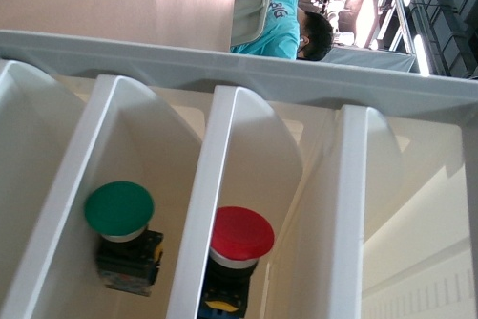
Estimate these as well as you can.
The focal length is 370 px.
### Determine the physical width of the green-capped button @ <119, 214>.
1.5 inches

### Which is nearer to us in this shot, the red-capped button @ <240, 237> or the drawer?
The drawer

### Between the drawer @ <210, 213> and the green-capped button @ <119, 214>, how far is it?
2.4 inches

